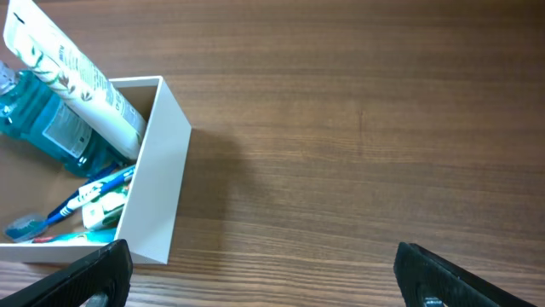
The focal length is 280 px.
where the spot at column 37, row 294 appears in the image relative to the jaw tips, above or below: below
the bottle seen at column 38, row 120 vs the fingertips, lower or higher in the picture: higher
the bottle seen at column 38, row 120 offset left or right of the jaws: 0.238 m to the left
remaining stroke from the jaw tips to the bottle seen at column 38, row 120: 0.195 m
